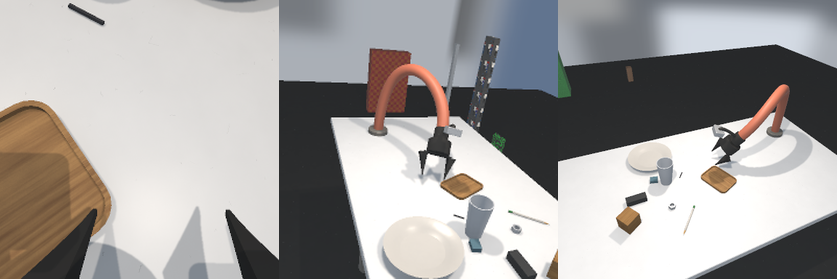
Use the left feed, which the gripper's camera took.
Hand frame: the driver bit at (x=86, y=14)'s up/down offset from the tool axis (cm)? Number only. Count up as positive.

12

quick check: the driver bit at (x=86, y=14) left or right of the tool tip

left

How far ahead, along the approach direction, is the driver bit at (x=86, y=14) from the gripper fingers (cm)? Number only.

11

